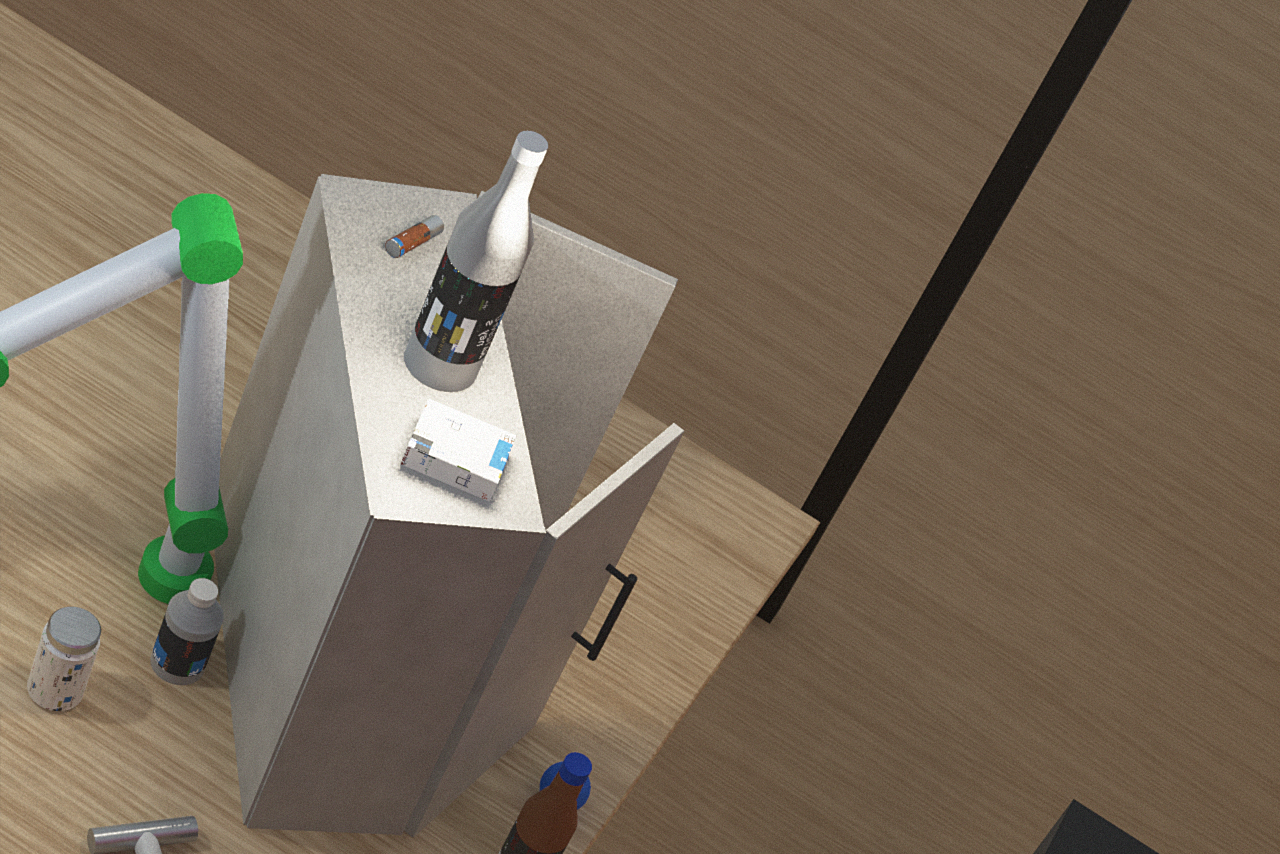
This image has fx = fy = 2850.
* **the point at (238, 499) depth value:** 3.16 meters.
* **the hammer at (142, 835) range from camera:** 2.91 meters.
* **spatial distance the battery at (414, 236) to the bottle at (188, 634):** 0.50 meters.
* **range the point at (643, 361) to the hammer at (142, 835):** 2.32 meters.
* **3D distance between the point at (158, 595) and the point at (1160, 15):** 3.95 meters.
